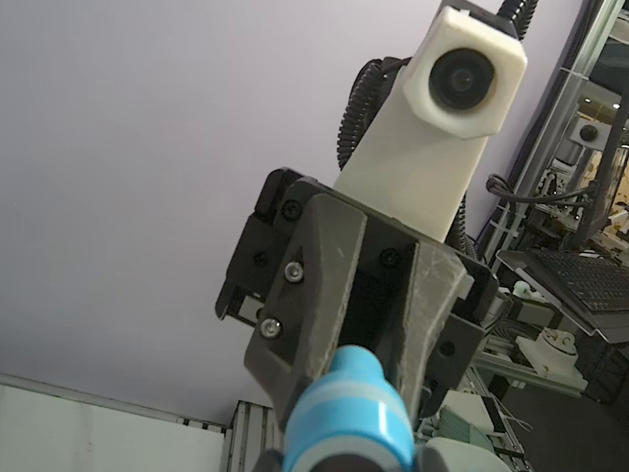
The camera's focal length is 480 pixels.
camera depth of point <475, 402>	100.6 cm
point <557, 376> distance from lens	123.1 cm
point <286, 2> z distance from camera	61.4 cm
